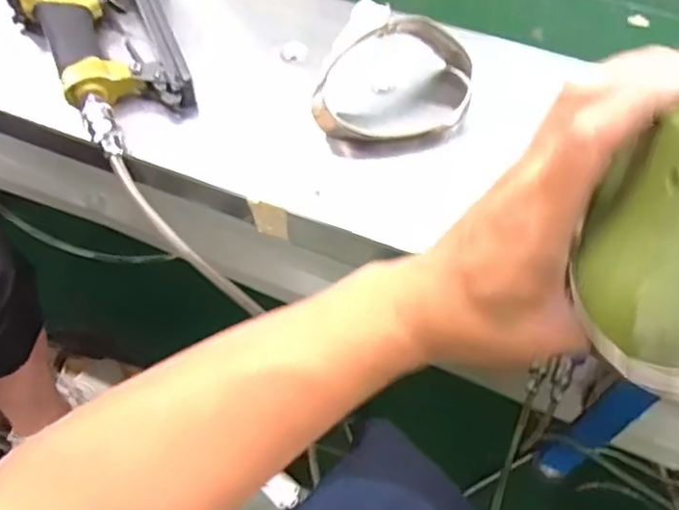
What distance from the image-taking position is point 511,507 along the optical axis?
1.11 m

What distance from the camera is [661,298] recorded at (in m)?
0.21

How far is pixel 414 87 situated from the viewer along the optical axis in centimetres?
56.6

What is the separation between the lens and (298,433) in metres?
0.32

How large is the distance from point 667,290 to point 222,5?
0.52 metres

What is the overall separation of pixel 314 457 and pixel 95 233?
0.82 meters

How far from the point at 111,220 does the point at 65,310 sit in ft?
0.93

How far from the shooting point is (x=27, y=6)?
0.57m

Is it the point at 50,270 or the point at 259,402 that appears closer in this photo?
the point at 259,402

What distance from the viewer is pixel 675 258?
0.21 meters

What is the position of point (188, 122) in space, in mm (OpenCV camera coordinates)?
(-133, -116, 565)

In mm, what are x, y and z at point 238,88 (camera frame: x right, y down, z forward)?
(-92, -150, 582)

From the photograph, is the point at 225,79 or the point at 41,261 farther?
the point at 41,261

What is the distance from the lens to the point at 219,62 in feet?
1.94

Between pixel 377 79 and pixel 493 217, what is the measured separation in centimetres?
31.5

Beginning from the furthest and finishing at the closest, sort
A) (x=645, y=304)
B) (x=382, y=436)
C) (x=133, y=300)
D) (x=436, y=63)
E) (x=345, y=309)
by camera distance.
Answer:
(x=133, y=300), (x=382, y=436), (x=436, y=63), (x=345, y=309), (x=645, y=304)

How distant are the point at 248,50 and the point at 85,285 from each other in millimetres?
810

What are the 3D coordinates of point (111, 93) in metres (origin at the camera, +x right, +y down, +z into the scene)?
(-0.190, -0.134, 0.538)

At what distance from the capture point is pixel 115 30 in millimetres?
594

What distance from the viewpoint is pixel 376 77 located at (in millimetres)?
556

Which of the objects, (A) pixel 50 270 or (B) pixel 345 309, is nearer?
(B) pixel 345 309

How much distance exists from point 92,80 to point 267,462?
363 millimetres

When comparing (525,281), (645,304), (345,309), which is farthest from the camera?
(345,309)
